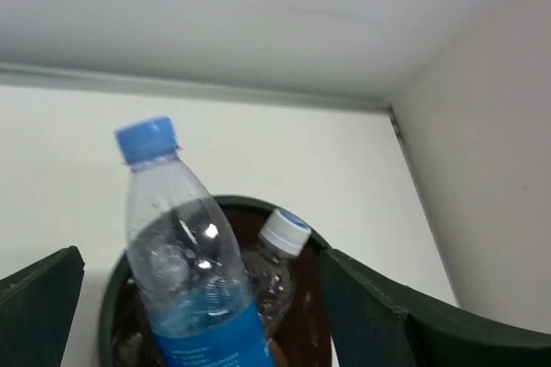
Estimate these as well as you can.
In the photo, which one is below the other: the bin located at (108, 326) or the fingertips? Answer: The bin located at (108, 326)
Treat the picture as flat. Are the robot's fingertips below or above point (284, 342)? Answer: Above
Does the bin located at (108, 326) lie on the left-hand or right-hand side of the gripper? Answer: Left
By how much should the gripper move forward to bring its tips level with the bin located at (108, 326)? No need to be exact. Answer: 1 in
